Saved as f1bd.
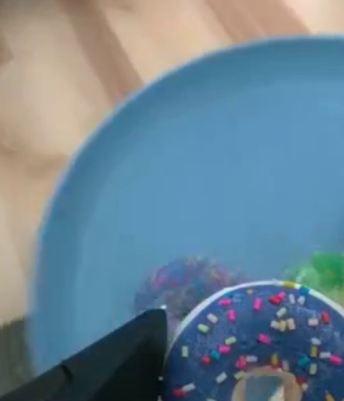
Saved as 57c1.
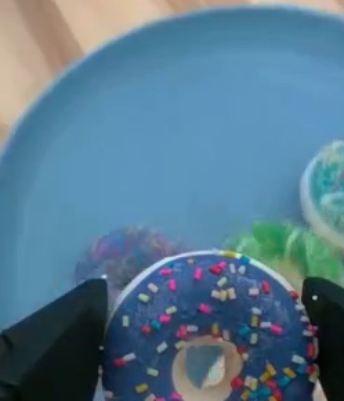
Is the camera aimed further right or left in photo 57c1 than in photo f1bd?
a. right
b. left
a.
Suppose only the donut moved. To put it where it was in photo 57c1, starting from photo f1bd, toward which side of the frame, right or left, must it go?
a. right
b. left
b.
